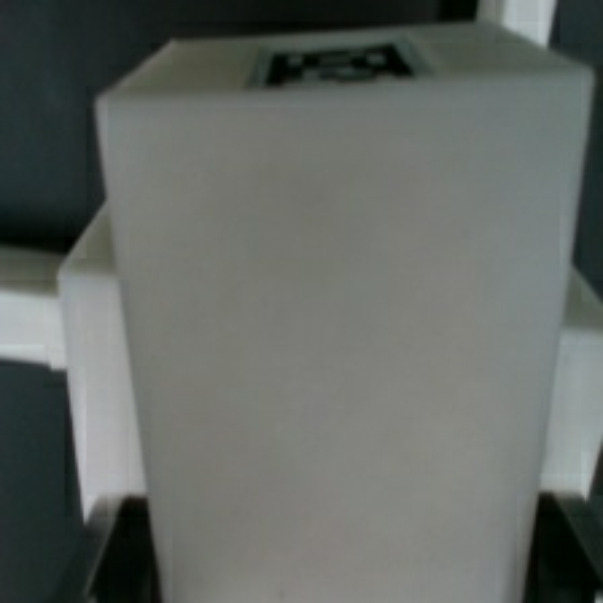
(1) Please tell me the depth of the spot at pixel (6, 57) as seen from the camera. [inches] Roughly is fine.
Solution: 8
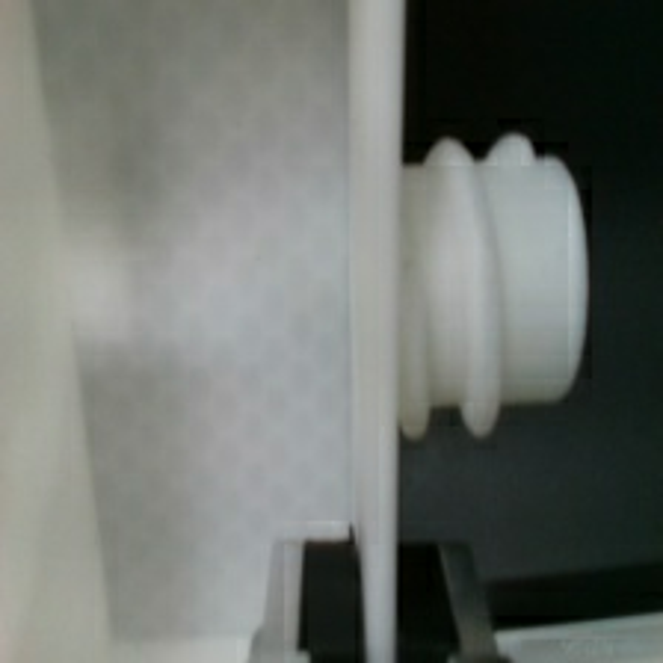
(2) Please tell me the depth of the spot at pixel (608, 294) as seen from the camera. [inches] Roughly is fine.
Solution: 4
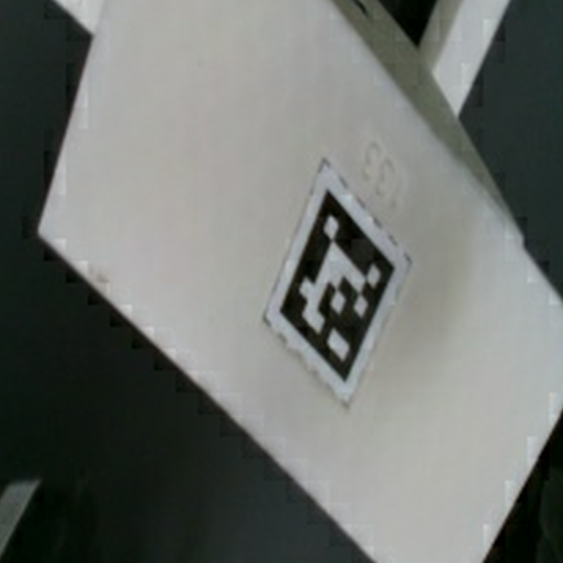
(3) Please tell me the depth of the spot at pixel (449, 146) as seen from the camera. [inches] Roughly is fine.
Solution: 4
